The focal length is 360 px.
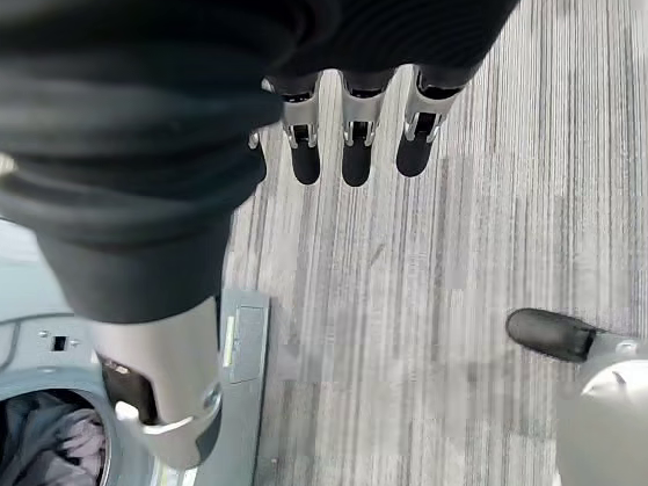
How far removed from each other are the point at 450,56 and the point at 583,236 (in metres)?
0.646

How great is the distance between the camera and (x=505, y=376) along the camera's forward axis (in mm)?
597

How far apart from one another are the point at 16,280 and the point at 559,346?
706 millimetres

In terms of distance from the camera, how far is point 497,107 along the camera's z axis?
27.09 inches

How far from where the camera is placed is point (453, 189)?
684mm

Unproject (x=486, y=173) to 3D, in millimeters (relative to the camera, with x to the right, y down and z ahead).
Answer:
(289, -123, 671)

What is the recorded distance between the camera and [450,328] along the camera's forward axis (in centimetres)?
63.9

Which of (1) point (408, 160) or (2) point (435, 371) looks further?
(2) point (435, 371)

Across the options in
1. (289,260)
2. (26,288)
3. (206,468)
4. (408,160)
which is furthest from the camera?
(289,260)

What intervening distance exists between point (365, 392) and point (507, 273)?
0.328m

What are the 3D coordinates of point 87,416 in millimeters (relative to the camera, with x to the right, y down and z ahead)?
(-302, 222, 447)

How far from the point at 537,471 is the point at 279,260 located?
0.582 m

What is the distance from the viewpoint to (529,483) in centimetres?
56.0

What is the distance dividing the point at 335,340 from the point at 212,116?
68.6cm

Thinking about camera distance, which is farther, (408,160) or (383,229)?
(383,229)

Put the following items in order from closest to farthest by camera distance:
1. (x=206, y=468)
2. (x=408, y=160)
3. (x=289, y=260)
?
(x=408, y=160), (x=206, y=468), (x=289, y=260)

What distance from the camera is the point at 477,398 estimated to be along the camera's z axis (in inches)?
23.83

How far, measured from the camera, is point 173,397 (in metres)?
0.069

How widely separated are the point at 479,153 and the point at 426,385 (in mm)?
427

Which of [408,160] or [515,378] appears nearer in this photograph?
[408,160]

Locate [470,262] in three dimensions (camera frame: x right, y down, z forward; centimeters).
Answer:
(25.7, 3.6, 64.9)

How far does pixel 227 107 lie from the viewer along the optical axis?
0.056 metres

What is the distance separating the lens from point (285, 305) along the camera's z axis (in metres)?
0.757
